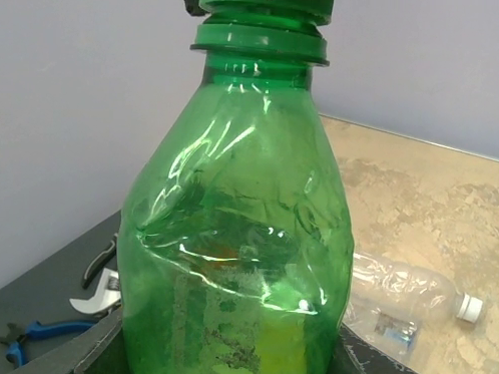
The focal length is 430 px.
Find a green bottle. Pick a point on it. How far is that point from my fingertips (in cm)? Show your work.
Where the fingertips would meet: pixel (229, 311), depth ≈ 14.8 cm
Green bottle: pixel (234, 235), depth ≈ 9.2 cm
Forward = object depth - fingertip depth = 9.2 - 14.8 = -5.6 cm
Right of the fingertips ≈ 0.4 cm
Down from the fingertips ≈ -2.5 cm
Total distance = sqrt(forward^2 + right^2 + down^2) = sqrt((-5.6)^2 + 0.4^2 + (-2.5)^2) = 6.1 cm
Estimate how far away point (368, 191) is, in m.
0.755
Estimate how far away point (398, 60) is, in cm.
82.4
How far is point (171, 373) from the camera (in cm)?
10.1
